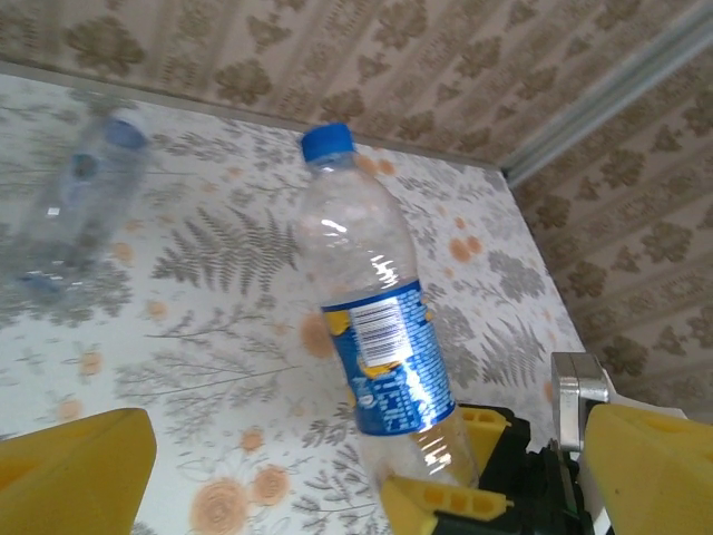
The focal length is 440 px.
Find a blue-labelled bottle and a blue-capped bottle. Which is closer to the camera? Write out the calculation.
Blue-labelled bottle: at (68, 227), depth ≈ 34.9 cm
Blue-capped bottle: at (358, 251), depth ≈ 23.0 cm
Comparison: 23.0 < 34.9
Closer to the camera: blue-capped bottle
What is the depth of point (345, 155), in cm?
23.9
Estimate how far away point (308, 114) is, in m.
0.584
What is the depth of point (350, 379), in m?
0.240
